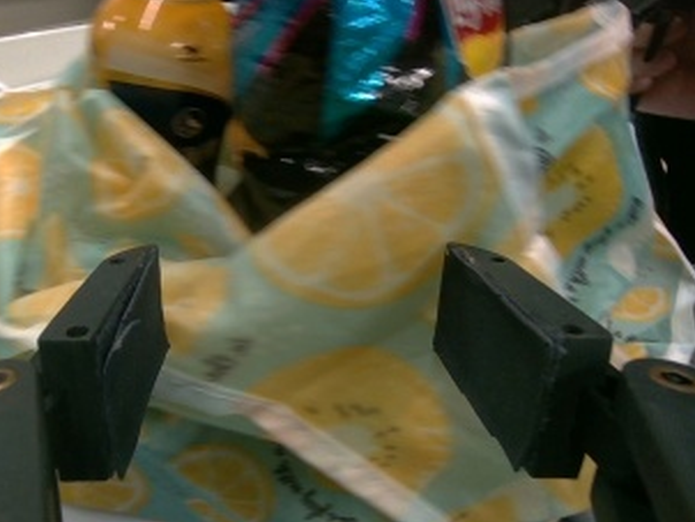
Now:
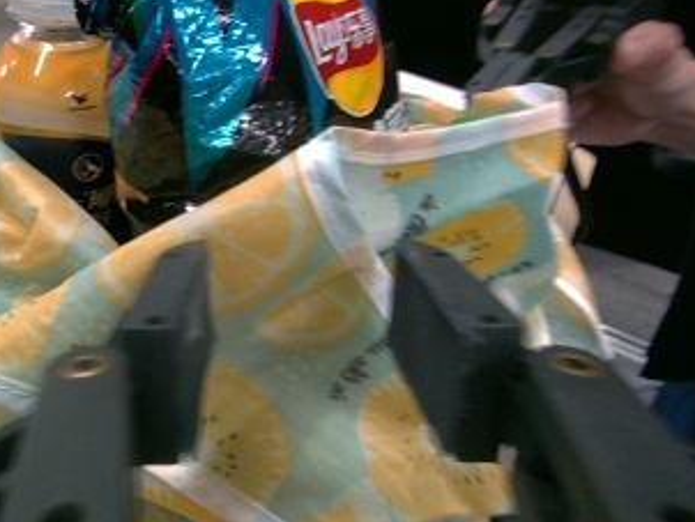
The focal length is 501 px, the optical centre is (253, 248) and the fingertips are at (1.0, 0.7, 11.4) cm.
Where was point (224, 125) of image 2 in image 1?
[366, 78]
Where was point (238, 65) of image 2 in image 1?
[388, 15]
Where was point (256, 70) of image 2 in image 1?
[406, 22]
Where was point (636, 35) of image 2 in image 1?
out of view
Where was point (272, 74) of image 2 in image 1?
[418, 30]
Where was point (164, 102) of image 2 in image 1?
[310, 49]
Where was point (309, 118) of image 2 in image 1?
[444, 81]
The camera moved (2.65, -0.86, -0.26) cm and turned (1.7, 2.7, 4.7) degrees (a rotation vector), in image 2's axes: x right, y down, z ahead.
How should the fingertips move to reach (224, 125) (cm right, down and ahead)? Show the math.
Same point in image 1: (366, 78)
Lens distortion: small
Corrected for the turn = (366, 78) rotated by (-1.7, -2.7, -4.7) degrees = (327, 88)
Disparity in x = 327 − 224 = 103 px
Pixels from centre = 327 − 253 = 74 px
Depth = (focal length × move right − pixels from centre × move ahead) / disparity = (501 × 2.65 − 74 × (-0.26)) / 103 = (1327.65 − (-19.24)) / 103 = 1346.89 / 103 = 13.1 cm
Right of the camera = (x − centre x) × depth / focal length = (224 − 253) × 13.1 / 501 = -0.8 cm
Down from the camera = (y − centre y) × depth / focal length = (125 − 248) × 13.1 / 501 = -3.2 cm
Offset = (right, down, depth) − fingertips = (-0.8, -3.2, 13.1) − (1.0, 0.7, 11.4) = (-1.8, -3.9, 1.7) cm
Between the fingers? no
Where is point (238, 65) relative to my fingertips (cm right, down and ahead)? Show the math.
Same point in image 1: (388, 15)
Lens distortion: small
Corrected for the turn = (388, 15) rotated by (-1.7, -2.7, -4.7) degrees = (343, 26)
Disparity in x = 343 − 238 = 105 px
Pixels from centre = 343 − 253 = 90 px
Depth = (focal length × move right − pixels from centre × move ahead) / disparity = (501 × 2.65 − 90 × (-0.26)) / 105 = (1327.65 − (-23.4)) / 105 = 1351.05 / 105 = 12.9 cm
Right of the camera = (x − centre x) × depth / focal length = (238 − 253) × 12.9 / 501 = -0.4 cm
Down from the camera = (y − centre y) × depth / focal length = (65 − 248) × 12.9 / 501 = -4.7 cm
Offset = (right, down, depth) − fingertips = (-0.4, -4.7, 12.9) − (1.0, 0.7, 11.4) = (-1.4, -5.4, 1.5) cm
Between the fingers? no
